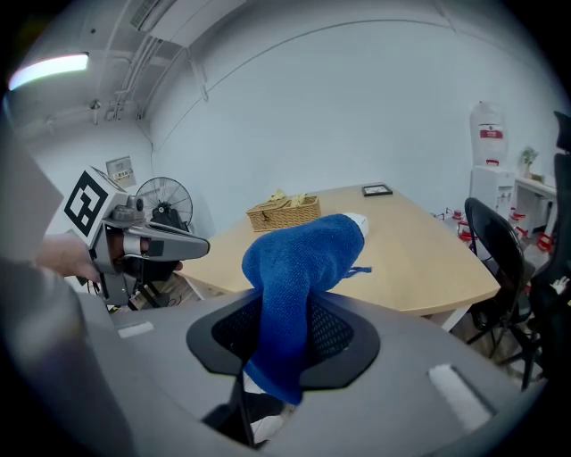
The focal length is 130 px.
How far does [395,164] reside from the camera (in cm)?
78.1

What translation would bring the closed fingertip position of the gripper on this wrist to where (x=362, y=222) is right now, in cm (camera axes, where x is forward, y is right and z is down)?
(21.8, 20.6, -5.9)

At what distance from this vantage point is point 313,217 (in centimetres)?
48.3

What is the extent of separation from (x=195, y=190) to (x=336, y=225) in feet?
6.979

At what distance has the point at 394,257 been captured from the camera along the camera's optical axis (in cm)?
23.9

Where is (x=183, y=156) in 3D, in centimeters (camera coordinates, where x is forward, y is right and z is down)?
(154.0, -147.9, -98.5)

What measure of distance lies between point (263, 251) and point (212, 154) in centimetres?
169.5

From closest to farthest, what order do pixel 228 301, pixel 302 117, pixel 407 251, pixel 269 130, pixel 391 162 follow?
pixel 228 301 < pixel 407 251 < pixel 391 162 < pixel 302 117 < pixel 269 130

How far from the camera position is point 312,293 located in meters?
0.086

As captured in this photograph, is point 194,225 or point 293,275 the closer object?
point 293,275

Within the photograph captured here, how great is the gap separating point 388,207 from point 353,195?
0.280 meters

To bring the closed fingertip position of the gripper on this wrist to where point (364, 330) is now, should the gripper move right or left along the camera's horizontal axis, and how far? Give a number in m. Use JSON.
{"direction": "right", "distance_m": 0.042}

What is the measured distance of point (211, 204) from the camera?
1672 mm

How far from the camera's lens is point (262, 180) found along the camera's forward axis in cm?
124.5

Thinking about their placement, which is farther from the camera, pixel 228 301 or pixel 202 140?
pixel 202 140

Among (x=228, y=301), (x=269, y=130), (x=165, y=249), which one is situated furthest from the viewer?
(x=269, y=130)

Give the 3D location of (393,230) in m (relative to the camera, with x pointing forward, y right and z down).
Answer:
(0.322, 0.305, 0.016)

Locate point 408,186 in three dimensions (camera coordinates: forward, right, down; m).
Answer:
(0.799, 0.929, -0.290)

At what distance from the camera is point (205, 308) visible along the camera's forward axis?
62mm

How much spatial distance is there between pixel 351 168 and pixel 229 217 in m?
1.438

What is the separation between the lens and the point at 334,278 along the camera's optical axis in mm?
102

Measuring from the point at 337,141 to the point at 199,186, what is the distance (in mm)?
1738

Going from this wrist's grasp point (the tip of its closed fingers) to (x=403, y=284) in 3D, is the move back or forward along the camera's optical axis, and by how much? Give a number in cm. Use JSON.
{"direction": "forward", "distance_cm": 7.2}

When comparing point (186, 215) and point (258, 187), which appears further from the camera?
point (186, 215)

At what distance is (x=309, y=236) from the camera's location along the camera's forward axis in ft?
0.330

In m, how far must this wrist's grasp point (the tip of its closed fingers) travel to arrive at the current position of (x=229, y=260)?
0.376

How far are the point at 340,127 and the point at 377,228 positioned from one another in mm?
868
